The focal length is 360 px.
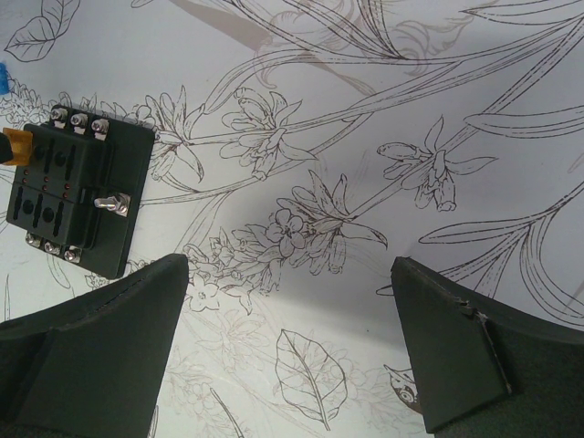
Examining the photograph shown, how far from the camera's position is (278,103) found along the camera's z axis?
0.17 meters

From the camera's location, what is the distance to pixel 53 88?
21.2 centimetres

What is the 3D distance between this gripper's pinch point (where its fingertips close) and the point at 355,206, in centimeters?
4.3

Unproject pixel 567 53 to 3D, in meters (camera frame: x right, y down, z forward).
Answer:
(0.105, -0.065, 0.137)

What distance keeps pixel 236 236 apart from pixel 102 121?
99 mm

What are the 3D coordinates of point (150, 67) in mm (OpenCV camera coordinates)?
(-78, -83, 192)

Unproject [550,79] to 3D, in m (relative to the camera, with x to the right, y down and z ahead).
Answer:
(0.100, -0.055, 0.139)

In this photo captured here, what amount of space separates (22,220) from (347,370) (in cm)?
18.9

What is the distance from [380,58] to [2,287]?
264 mm

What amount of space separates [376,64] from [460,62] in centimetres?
3.4

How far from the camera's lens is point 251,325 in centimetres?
17.8

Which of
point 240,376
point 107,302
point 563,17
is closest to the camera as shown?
point 107,302

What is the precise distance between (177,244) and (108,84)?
100 millimetres

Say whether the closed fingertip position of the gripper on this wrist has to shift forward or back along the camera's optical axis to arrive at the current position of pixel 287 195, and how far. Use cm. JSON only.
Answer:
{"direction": "forward", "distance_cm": 2.2}

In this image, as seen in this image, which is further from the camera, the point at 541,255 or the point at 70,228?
the point at 70,228

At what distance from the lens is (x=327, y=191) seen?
0.17 meters

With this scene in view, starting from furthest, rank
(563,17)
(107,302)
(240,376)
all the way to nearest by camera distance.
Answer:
(240,376) → (563,17) → (107,302)

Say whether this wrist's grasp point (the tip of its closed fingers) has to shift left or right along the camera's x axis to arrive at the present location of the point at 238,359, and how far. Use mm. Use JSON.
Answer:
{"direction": "left", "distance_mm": 23}

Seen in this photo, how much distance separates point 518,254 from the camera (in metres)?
0.14

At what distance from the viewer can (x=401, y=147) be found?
0.16 metres

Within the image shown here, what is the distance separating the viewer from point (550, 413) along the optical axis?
0.06m

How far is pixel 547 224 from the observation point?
0.460 ft

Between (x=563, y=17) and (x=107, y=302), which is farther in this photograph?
(x=563, y=17)

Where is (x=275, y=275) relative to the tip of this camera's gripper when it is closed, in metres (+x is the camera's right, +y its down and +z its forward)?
(-0.004, 0.008, 0.025)

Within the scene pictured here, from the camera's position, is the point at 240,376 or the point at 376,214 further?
the point at 240,376

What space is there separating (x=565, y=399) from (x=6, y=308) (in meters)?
0.29

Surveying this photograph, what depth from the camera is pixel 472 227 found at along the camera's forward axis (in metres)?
0.15
